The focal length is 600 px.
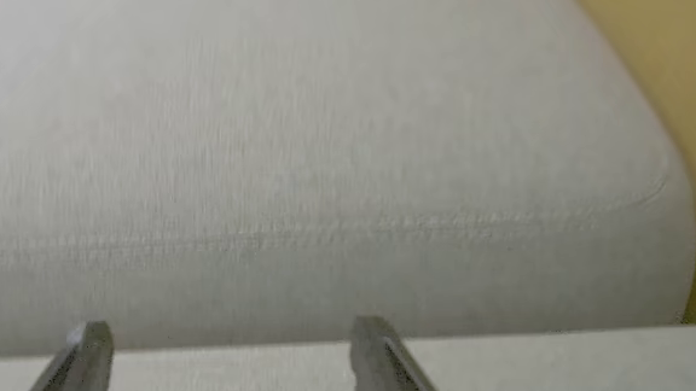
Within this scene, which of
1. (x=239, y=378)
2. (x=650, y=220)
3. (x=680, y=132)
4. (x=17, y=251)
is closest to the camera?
(x=239, y=378)

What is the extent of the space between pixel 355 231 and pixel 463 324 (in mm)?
84

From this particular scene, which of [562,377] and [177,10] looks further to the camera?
[177,10]

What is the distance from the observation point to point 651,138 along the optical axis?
41.2 cm

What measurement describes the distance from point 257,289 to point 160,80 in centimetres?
16.9

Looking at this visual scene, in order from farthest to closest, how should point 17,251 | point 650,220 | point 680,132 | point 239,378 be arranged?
point 680,132
point 650,220
point 17,251
point 239,378

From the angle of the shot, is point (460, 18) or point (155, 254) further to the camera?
point (460, 18)

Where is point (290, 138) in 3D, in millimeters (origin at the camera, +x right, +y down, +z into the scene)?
(-36, -35, 377)

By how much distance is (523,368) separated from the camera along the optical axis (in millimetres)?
251

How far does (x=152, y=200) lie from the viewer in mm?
351

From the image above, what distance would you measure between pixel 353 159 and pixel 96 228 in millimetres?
161

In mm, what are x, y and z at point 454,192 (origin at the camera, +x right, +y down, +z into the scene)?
(59, 0, 364)

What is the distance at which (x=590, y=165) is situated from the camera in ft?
1.272

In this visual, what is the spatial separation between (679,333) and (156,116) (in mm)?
309

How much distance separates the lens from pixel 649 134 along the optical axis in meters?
0.414

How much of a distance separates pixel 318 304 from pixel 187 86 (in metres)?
0.176

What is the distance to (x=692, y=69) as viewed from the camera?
0.447 meters

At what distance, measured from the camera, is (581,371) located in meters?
0.252

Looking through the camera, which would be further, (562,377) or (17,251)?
(17,251)

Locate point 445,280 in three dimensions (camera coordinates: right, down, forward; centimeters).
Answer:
(5.5, 5.0, 35.9)

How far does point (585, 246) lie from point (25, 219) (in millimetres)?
333

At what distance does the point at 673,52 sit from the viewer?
467 mm

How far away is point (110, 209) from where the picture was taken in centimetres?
34.8
